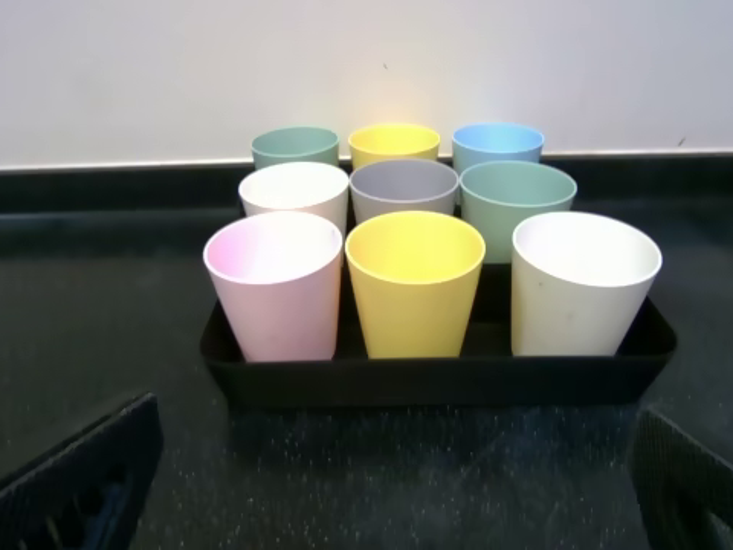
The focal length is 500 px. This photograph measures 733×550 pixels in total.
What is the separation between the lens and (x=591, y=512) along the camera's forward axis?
246 millimetres

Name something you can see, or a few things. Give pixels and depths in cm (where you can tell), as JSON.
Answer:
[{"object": "pink cup", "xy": [274, 283]}, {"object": "tray wall", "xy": [443, 379], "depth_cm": 28.8}, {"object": "yellow cup", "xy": [413, 281]}, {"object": "white cup", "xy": [582, 283]}]

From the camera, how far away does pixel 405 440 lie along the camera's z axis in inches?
11.32

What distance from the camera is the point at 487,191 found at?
0.402 metres

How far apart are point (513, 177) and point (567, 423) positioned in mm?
198

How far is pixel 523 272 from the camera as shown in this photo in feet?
0.957

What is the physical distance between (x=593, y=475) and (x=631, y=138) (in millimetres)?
437

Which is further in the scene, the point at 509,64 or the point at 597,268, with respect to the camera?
the point at 509,64

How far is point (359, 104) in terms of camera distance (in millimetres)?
545

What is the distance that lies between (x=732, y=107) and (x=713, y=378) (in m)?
0.382

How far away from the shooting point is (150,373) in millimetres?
342

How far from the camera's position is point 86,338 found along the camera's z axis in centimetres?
37.7

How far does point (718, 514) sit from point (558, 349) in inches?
9.54

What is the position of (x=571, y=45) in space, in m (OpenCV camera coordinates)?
(0.215, -0.240, 0.511)

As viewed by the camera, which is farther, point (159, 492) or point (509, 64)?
point (509, 64)

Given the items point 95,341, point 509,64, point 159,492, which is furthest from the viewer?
point 509,64

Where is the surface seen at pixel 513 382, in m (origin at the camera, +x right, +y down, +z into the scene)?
(0.087, 0.063, 0.288)

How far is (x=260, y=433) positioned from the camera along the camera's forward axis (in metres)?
0.296
